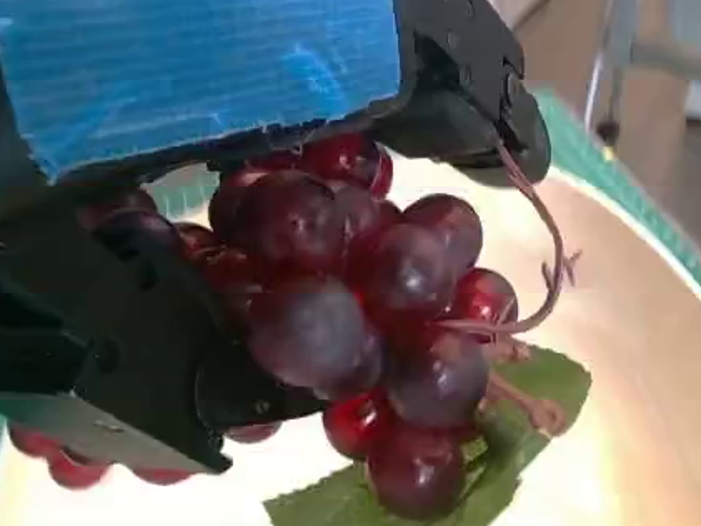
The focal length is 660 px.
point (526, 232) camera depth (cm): 29.0
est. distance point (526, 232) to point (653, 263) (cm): 6.4
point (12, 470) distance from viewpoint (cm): 20.8
